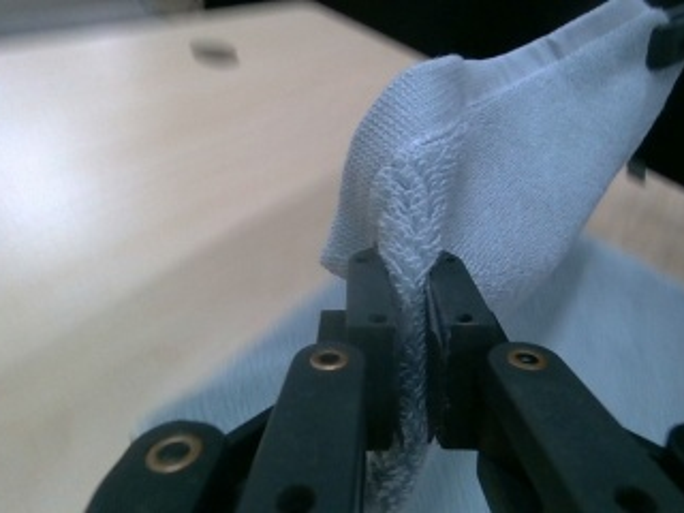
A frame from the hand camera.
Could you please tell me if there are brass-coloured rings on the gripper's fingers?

Yes, there are.

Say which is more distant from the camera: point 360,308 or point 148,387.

point 148,387

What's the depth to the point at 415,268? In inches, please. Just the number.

4.3

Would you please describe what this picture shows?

A black gripper is pinching a light blue, towel-like cloth above a pale wood-look table, with another dark gripper-like part holding the cloth at the upper right.

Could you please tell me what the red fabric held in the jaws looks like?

It's actually pale blue, not red.

